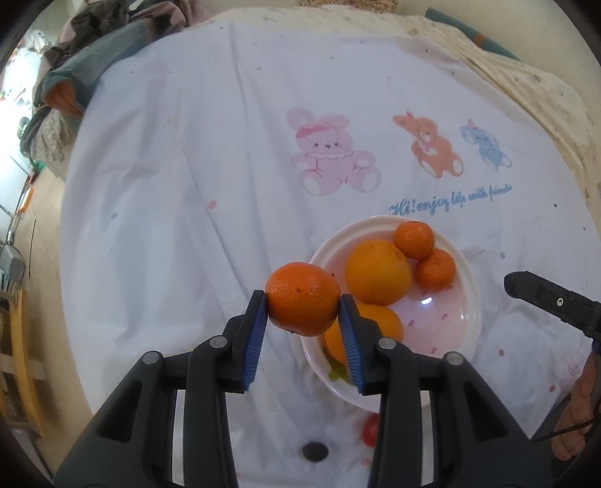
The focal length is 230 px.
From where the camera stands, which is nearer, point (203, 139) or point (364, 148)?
point (203, 139)

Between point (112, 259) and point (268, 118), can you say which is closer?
point (112, 259)

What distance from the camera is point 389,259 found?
0.187 m

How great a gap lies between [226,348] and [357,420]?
0.177 meters

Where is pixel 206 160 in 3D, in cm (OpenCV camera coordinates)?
(-11.8, -9.9, 25.7)

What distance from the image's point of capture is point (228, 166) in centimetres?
25.8

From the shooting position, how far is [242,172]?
256 mm

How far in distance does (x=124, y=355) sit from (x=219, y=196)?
197mm

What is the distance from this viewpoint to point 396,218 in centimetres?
23.5

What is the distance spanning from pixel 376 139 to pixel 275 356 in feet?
0.988

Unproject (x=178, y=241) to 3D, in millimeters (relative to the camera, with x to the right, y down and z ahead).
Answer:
(-122, 1, 207)

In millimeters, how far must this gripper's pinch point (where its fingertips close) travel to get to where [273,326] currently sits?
79

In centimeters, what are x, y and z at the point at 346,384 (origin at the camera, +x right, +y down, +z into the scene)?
(3.8, 12.2, 16.6)

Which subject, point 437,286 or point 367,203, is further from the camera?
point 367,203

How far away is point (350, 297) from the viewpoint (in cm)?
11.4

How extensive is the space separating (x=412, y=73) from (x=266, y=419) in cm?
68.0

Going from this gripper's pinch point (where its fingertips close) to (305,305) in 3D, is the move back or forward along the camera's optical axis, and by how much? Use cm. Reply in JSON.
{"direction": "back", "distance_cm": 2.2}

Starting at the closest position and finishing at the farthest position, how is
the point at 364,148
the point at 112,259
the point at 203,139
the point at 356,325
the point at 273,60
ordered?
the point at 356,325 → the point at 112,259 → the point at 203,139 → the point at 364,148 → the point at 273,60

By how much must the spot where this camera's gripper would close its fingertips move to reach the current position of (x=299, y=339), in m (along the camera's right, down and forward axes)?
(-0.002, 0.053, 0.062)

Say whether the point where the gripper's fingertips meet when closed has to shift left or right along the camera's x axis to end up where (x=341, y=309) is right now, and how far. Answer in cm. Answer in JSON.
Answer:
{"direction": "right", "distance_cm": 2.0}

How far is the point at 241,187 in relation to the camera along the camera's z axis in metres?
0.249

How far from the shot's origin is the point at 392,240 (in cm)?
23.6

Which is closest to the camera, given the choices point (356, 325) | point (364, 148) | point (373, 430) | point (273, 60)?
point (356, 325)

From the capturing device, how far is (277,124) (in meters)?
0.296

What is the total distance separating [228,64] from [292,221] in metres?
0.356

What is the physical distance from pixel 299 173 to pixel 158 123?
23.7cm

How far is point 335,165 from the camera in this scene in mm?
279
